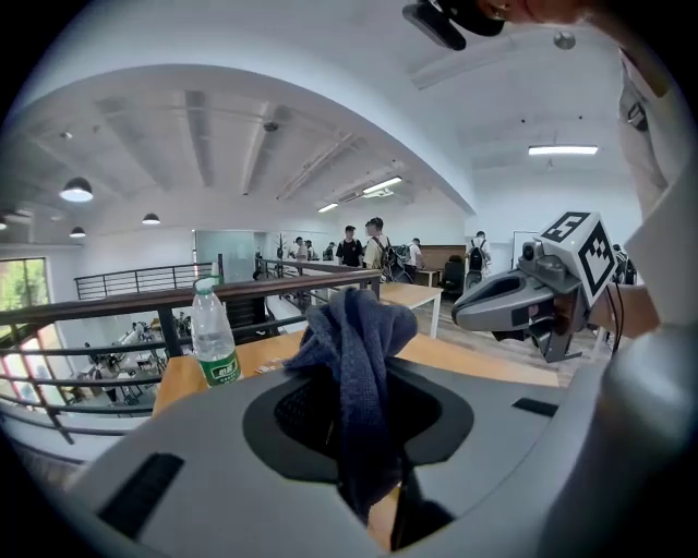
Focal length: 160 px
1. What's the distance to the cloth at [359, 361] from the camera position?
Roughly 0.07 m.
2. Depth of the spot at [332, 147] from the viewer?
Roughly 2.77 m.
3. Can you tell how far the spot at [241, 183] is from the camera?
Roughly 3.93 m.
4. How far is the spot at [235, 252] from where the picture was taken?
Roughly 4.70 m.
5. How far off is the spot at [385, 161] from whoever took this picture?
Roughly 3.31 m.
